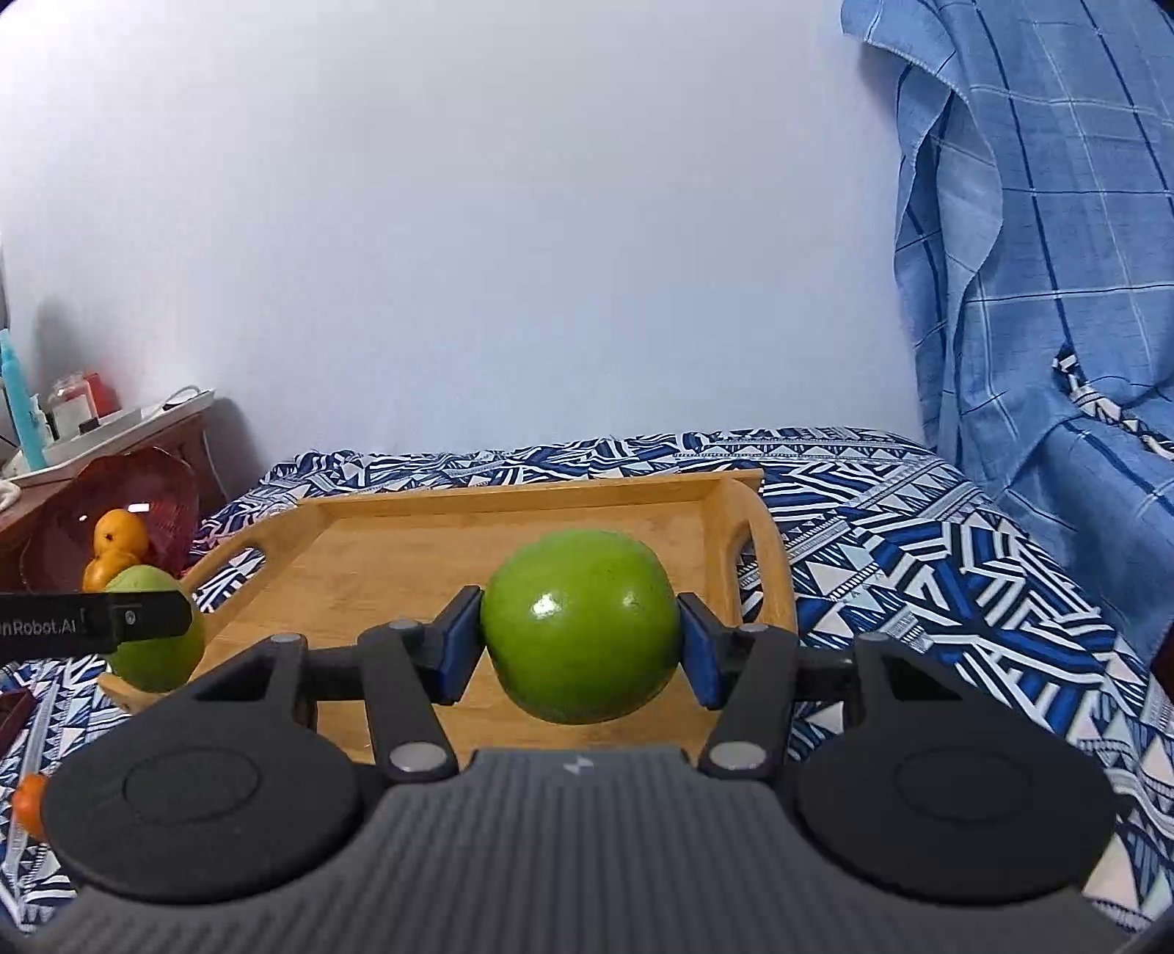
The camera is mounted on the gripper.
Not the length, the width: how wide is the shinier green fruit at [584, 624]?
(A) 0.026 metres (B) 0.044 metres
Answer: B
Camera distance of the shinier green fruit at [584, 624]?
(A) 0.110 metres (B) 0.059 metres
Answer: A
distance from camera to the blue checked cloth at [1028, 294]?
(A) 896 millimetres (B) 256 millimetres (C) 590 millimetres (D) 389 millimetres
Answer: D
